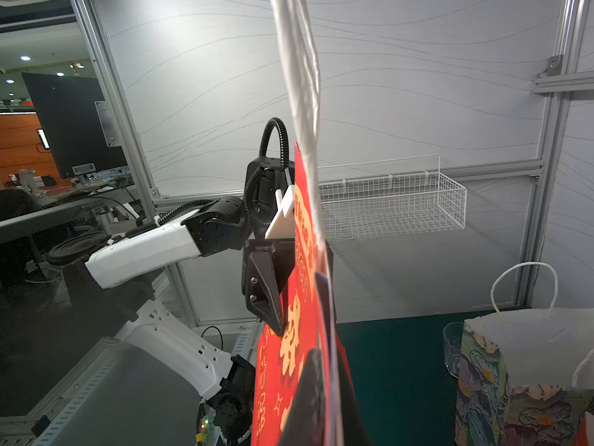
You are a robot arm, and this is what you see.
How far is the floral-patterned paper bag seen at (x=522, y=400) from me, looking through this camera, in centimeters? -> 29.3
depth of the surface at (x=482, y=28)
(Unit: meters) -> 0.532
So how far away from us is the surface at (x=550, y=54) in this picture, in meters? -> 0.533
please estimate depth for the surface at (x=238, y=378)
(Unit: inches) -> 20.3
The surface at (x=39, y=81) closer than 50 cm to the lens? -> no
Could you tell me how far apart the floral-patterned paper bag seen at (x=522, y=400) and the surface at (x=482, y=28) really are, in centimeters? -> 66.2
